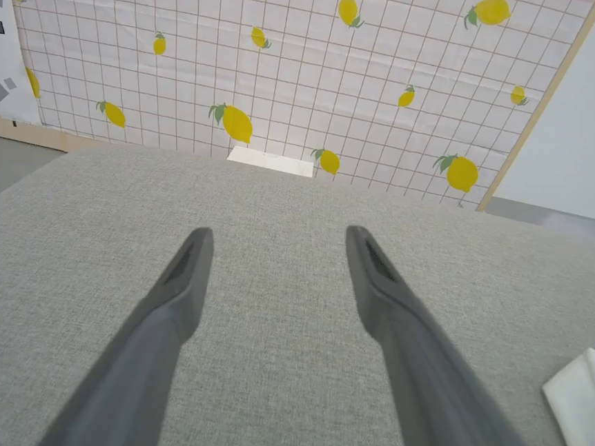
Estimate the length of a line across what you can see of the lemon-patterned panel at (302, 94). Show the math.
Real span: about 126.7 cm
Opposite edges: (40, 94), (544, 94)
Span in pixels = 544 - 40 = 504 px
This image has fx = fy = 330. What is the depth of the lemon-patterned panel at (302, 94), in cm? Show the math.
Distance = focal length * real span / span in pixels = 330 * 126.7 / 504 = 83.0 cm
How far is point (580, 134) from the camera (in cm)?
91.3
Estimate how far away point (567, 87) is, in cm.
85.6
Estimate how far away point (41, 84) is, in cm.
89.9
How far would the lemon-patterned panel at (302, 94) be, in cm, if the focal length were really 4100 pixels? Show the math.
Distance = focal length * real span / span in pixels = 4100 * 126.7 / 504 = 1030.7 cm
